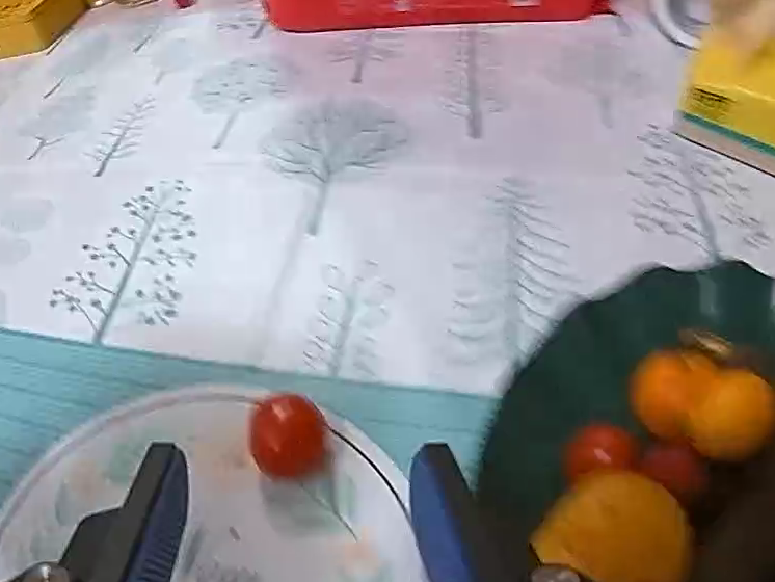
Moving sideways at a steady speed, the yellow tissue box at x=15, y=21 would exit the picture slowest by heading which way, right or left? Right.
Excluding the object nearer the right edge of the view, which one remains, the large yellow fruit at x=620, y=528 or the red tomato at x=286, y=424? The red tomato.
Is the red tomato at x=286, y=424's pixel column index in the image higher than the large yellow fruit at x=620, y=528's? No.
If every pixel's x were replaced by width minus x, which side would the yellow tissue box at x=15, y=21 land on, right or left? Right.
